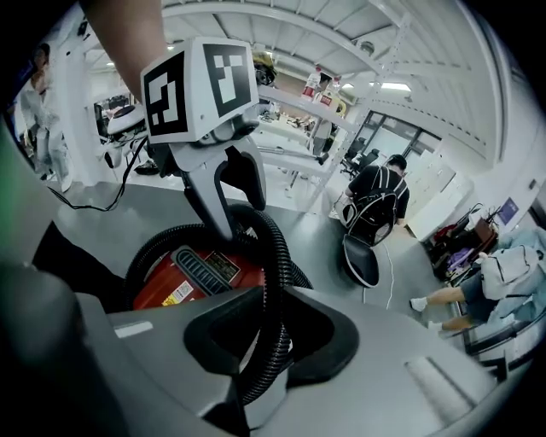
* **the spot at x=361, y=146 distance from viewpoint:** 3678 millimetres
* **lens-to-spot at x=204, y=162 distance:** 106 millimetres
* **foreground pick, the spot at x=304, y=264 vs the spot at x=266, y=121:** the spot at x=304, y=264
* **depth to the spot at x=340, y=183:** 2874 millimetres
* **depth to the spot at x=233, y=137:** 123 millimetres
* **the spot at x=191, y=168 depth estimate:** 95 millimetres
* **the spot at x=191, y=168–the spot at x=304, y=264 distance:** 797 millimetres
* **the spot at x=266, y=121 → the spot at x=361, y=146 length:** 4296 millimetres
